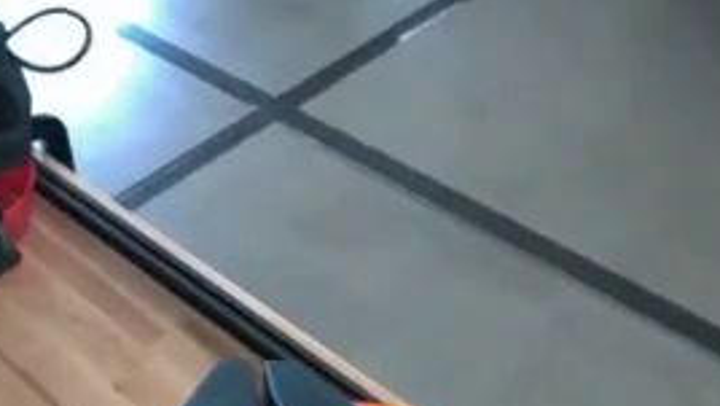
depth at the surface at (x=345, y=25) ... 276 cm
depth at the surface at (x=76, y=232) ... 75 cm
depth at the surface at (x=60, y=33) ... 266 cm
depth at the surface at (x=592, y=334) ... 188 cm
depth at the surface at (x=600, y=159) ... 232 cm
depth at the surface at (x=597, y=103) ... 251 cm
